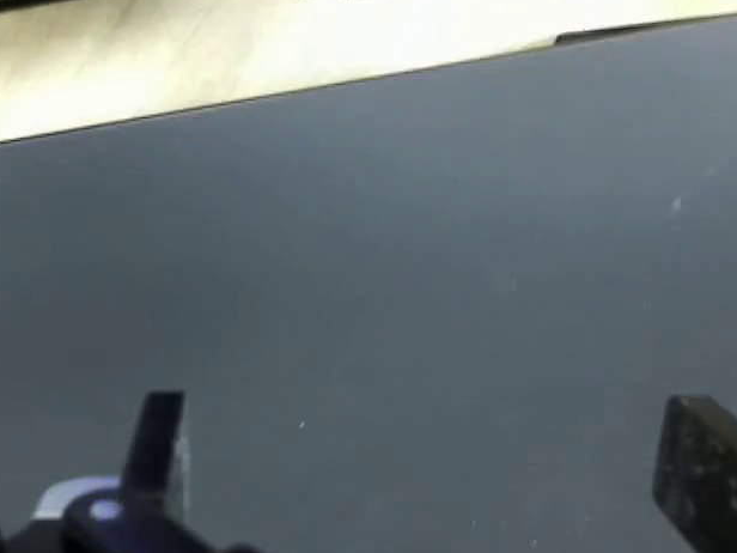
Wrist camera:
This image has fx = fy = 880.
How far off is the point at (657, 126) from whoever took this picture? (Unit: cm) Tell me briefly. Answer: Estimated at 60.6cm.
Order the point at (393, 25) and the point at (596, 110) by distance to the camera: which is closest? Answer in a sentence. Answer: That's the point at (596, 110).
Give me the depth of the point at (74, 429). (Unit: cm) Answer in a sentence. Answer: It's about 52.3cm away.
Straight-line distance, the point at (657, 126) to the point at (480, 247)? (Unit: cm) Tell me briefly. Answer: approx 14.0cm
